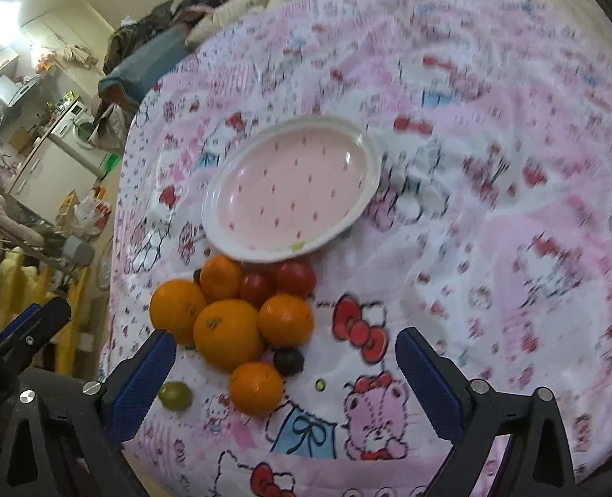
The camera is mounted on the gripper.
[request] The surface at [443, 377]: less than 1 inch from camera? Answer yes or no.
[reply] no
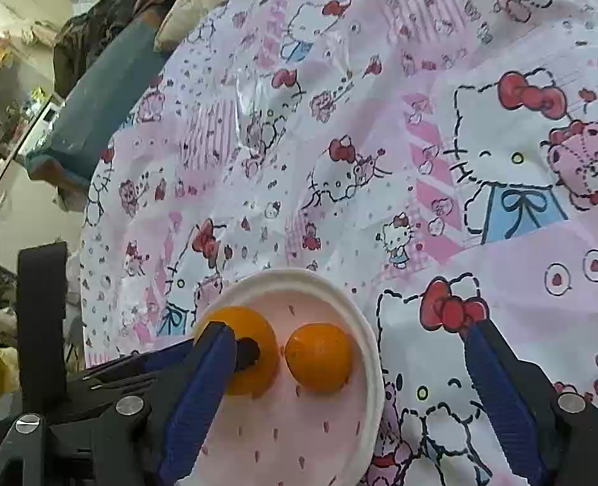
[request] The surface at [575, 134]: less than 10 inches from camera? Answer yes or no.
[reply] yes
